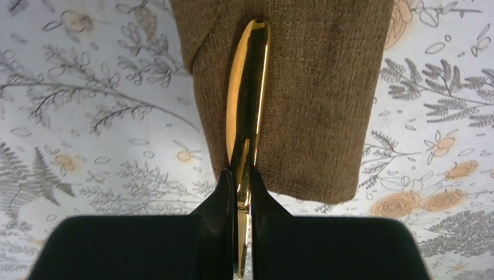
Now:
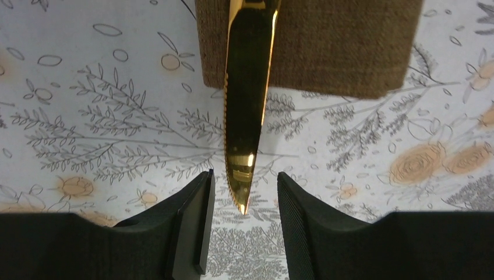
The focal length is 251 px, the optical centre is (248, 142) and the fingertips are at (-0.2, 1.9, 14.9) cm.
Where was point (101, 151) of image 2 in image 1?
[139, 207]
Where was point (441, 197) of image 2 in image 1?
[423, 227]
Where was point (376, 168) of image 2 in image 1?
[358, 210]
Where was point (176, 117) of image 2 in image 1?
[191, 186]
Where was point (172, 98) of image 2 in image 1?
[187, 176]
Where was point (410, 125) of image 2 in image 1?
[382, 181]
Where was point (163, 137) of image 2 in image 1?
[184, 198]
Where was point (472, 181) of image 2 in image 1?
[451, 215]
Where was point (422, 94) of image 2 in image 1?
[389, 161]
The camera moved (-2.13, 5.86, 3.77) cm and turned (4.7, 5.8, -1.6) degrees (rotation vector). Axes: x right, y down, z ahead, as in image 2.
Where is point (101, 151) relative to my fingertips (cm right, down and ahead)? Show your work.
Match in image 1: (139, 207)
Lens distortion: small
Without the rotation = (139, 207) rotated by (-4.7, -5.8, 1.6) degrees = (102, 230)
Shift in y = 230 - 151 = 79 px
Pixels from centre = 230 - 142 = 88 px
Depth = (focal length · move down - pixels from centre · move ahead) / shift = (251 · 5.86 - 88 · 3.77) / 79 = (1470.86 - 331.76) / 79 = 1139.1 / 79 = 14.4 cm
Right of the camera = (x - centre x) · depth / focal length = (101 - 248) · 14.4 / 251 = -8.4 cm
Down from the camera = (y - centre y) · depth / focal length = (151 - 142) · 14.4 / 251 = 0.5 cm
From the fingertips = (right, down, depth) - fingertips = (-8.4, 0.5, 14.4) - (-0.2, 1.9, 14.9) = (-8.2, -1.4, -0.5) cm
If I closed now, would that point be between the fingertips? no
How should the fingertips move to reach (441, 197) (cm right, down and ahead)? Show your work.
Match in image 1: (423, 227)
Lens distortion: small
Without the rotation = (423, 227) rotated by (-4.7, -5.8, 1.6) degrees = (390, 249)
Shift in y = 249 - 197 = 52 px
Pixels from centre = 249 - 142 = 107 px
Depth = (focal length · move down - pixels from centre · move ahead) / shift = (251 · 5.86 - 107 · 3.77) / 52 = (1470.86 - 403.39) / 52 = 1067.47 / 52 = 20.5 cm
Right of the camera ≈ 16.0 cm
Down from the camera ≈ 4.5 cm
From the fingertips = (right, down, depth) - fingertips = (16.0, 4.5, 20.5) - (-0.2, 1.9, 14.9) = (16.2, 2.6, 5.6) cm
If I closed now, would that point be between the fingertips? no
